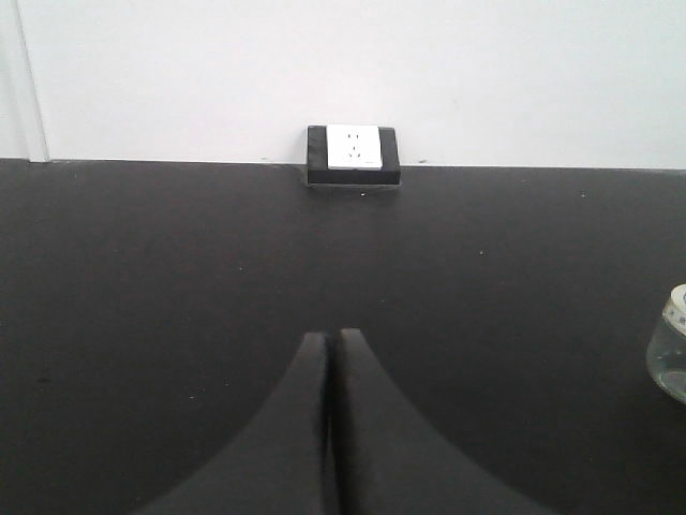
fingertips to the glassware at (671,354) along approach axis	10 inches.
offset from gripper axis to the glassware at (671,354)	Right: 11 inches / down: 7 inches.
